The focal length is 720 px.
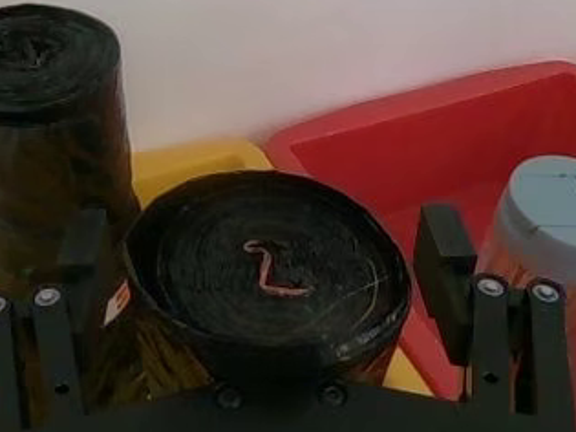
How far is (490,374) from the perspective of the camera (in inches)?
5.60

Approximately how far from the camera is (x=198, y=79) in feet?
0.965

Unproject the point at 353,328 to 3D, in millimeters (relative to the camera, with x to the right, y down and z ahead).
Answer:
(13, 22, 144)

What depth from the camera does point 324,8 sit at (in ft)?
0.984

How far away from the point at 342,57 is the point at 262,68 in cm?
4.1

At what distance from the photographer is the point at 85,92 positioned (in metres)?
0.165

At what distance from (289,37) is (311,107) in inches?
1.74

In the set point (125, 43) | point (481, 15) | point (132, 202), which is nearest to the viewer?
point (132, 202)

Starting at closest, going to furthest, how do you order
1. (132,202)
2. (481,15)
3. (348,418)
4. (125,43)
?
(348,418) → (132,202) → (125,43) → (481,15)

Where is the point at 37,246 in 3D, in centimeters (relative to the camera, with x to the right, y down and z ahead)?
(-6.5, 0.8, 18.5)

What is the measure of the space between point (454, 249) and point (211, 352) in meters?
0.059

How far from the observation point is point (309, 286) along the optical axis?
14.8 cm

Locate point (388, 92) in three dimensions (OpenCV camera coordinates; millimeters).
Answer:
(49, -61, 355)

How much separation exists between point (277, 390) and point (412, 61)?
0.251 metres

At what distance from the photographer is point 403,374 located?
0.791ft

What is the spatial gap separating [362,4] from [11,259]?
191 millimetres

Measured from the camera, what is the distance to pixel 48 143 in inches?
6.44

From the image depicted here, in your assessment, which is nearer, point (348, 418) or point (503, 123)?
point (348, 418)

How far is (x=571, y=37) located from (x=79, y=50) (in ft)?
1.007

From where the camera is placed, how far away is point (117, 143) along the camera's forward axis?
0.602 ft

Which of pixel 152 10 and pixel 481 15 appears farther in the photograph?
pixel 481 15

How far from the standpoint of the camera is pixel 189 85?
0.294 meters

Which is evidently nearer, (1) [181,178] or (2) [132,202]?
(2) [132,202]
